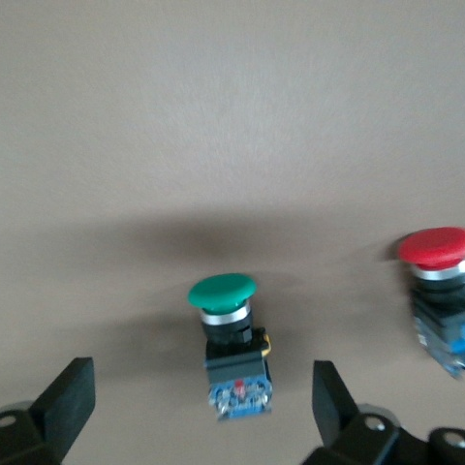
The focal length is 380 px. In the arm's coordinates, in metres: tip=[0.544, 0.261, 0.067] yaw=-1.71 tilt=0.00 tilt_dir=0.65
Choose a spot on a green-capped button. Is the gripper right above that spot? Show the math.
Green-capped button: pixel (220, 294)
Where the gripper would land: (212, 330)
Gap right in the picture ≈ 0.004 m
Gap up in the picture ≈ 0.021 m
Picture right, in the arm's axes = (cos(yaw), sin(yaw)) = (cos(-1.71), sin(-1.71)) = (-0.139, -0.990)
Picture up, in the arm's axes = (-sin(yaw), cos(yaw)) = (0.990, -0.139)
Move = gap right · picture right + gap up · picture up = 0.004 · (-0.139, -0.990) + 0.021 · (0.990, -0.139) = (0.020, -0.007) m
Target = tip + move = (0.544, 0.261) + (0.020, -0.007) = (0.564, 0.254) m
Distance to move = √(0.020² + (-0.007)²) = 0.021 m
Lined up (within 0.02 m)? 0.021 ≥ 0.02, so no
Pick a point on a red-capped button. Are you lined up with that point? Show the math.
Red-capped button: pixel (437, 247)
Where the gripper would land: (212, 330)
Gap right in the picture ≈ 0.123 m
Gap up in the picture ≈ 0.047 m
Picture right, in the arm's axes = (cos(yaw), sin(yaw)) = (cos(-1.71), sin(-1.71)) = (-0.139, -0.990)
Picture up, in the arm's axes = (-sin(yaw), cos(yaw)) = (0.990, -0.139)
Move = gap right · picture right + gap up · picture up = 0.123 · (-0.139, -0.990) + 0.047 · (0.990, -0.139) = (0.029, -0.128) m
Target = tip + move = (0.544, 0.261) + (0.029, -0.128) = (0.573, 0.133) m
Distance to move = √(0.029² + (-0.128)²) = 0.131 m
Lined up (within 0.02 m)? 0.131 ≥ 0.02, so no
